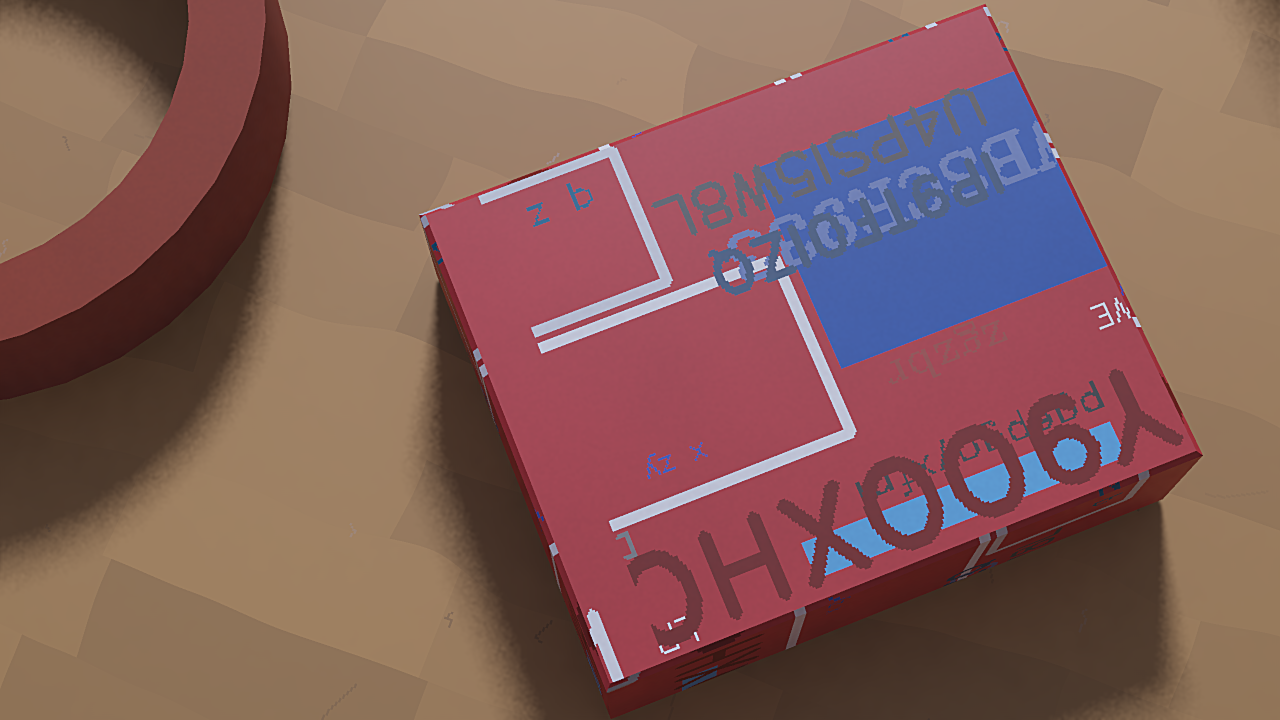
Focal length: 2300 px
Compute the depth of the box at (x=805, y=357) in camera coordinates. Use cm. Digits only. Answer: 30.9
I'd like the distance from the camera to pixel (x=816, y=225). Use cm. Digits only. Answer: 31.4
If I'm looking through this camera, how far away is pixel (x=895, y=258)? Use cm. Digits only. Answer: 31.3
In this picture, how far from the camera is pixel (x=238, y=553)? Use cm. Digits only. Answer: 33.0
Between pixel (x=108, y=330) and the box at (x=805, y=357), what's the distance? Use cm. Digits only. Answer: 10.0
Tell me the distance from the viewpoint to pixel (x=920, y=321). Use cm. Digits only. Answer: 31.0
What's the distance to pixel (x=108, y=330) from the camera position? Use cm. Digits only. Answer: 32.8
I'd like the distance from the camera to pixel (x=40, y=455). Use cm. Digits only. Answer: 33.4
